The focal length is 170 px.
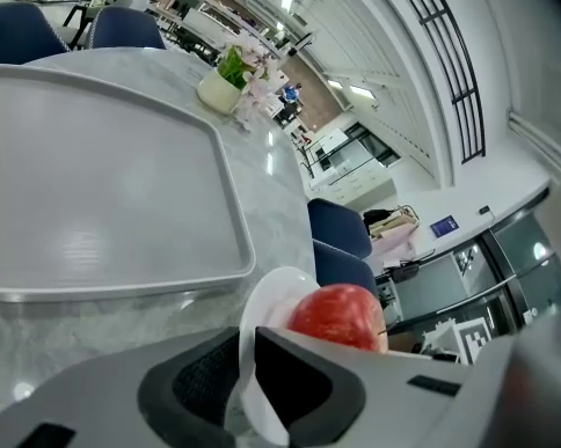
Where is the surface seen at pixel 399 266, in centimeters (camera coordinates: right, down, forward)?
(182.3, 59.8, 245.4)

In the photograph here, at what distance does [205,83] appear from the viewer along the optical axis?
34.4cm

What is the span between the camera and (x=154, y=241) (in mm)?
127

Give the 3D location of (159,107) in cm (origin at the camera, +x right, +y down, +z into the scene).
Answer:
(-16.4, -17.7, 19.4)

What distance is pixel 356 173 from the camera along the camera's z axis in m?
4.247

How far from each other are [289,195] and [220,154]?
246 mm

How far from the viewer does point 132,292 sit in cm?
8.5

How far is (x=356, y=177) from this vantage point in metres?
4.172

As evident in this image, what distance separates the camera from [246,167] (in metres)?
0.355

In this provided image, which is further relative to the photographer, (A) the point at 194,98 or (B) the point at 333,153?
(B) the point at 333,153

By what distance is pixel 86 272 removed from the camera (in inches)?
2.83

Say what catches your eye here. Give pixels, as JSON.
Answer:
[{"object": "empty grey tray", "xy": [50, 183]}, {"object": "apple", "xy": [340, 313]}]

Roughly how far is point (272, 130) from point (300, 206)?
0.433 m

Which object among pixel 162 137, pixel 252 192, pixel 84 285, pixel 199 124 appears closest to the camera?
pixel 84 285

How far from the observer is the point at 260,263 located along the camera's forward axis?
244 millimetres

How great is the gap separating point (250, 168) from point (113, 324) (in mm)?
353

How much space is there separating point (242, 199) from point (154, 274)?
195mm

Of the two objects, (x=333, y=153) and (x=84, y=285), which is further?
(x=333, y=153)
